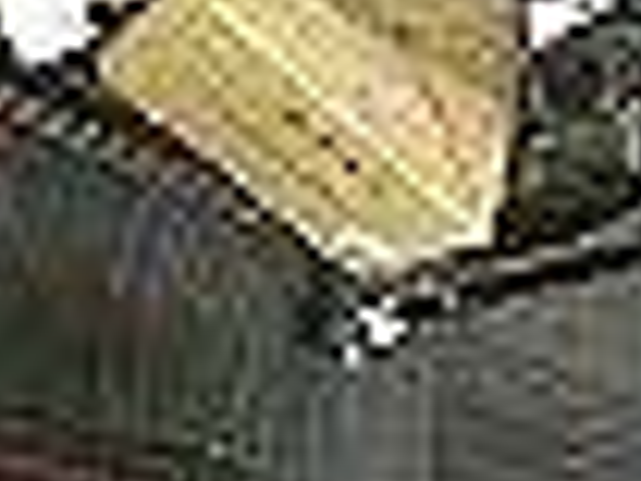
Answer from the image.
Input: Depth reading at the spot at 511,80? Give it in cm. Number only.
Output: 97.6
Input: At what distance from the camera does the spot at 203,277 appear? Give it in cm. Number only.
Output: 112.2
Input: how much further is the spot at 363,363 than the spot at 425,104 from the cam
Give it in cm. Number only.
Output: 35.5
